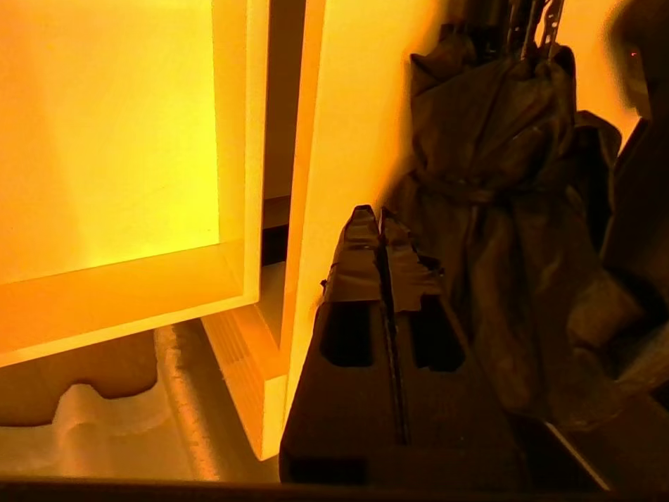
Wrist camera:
Question: Depth reading at the umbrella located at (501, 172)?
[A] 5.6 inches
[B] 11.5 inches
[C] 3.9 inches
[D] 8.0 inches
Answer: D

Question: How far from the umbrella located at (501, 172) is the surface at (517, 193)?
Answer: 0.7 inches

Question: camera to the surface at (254, 90) longer than camera to the surface at (238, 262)?
[A] Yes
[B] No
Answer: B

Question: how far the surface at (238, 262) from the surface at (36, 93)
[A] 1.6 inches
[B] 6.5 inches
[C] 12.9 inches
[D] 3.2 inches
Answer: B

Question: How far from the surface at (254, 90) is the surface at (154, 240)?
[A] 5.9 inches
[B] 12.5 inches
[C] 2.8 inches
[D] 1.3 inches
Answer: A

Question: closest to cam between the surface at (36, 93) and the surface at (141, 282)?
[A] the surface at (36, 93)
[B] the surface at (141, 282)
Answer: A

Question: Guess how far the surface at (154, 240) is from the lens.
[A] 6.5 inches
[B] 13.7 inches
Answer: B

